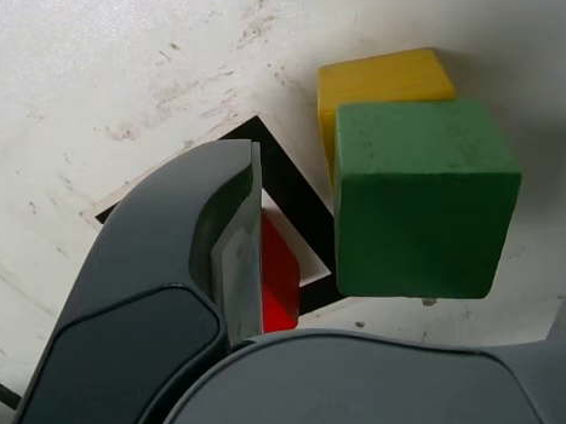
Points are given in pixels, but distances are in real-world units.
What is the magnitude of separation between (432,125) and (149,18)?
10.5 cm

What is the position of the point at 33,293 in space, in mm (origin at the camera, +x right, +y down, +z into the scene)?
(-141, 46, 256)

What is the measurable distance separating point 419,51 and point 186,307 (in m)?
0.130

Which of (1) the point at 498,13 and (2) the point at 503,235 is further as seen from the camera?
(1) the point at 498,13

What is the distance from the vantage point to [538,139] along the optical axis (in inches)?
7.24

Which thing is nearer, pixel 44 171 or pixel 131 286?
pixel 131 286

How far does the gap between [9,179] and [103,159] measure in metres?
0.051

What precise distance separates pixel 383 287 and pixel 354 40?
0.286 ft

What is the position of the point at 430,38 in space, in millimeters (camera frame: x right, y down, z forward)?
(50, -59, 163)

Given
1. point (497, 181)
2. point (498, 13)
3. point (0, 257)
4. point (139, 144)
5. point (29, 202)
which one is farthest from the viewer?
point (0, 257)

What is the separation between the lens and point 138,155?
19.7 centimetres

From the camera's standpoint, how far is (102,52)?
0.172m

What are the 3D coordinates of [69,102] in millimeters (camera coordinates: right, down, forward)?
(-87, -45, 184)

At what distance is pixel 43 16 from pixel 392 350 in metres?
0.170

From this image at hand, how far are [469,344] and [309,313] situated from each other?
85 mm

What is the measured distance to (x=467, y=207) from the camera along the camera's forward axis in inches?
4.46

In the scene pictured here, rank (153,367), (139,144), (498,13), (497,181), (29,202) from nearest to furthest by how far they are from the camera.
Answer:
(153,367)
(497,181)
(498,13)
(139,144)
(29,202)

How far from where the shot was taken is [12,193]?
21.4 centimetres

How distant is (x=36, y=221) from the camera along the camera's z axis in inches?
8.79

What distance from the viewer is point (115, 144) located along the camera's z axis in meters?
0.195

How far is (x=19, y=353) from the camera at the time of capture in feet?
0.954

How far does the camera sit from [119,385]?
0.205 ft

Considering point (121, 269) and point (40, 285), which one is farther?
point (40, 285)
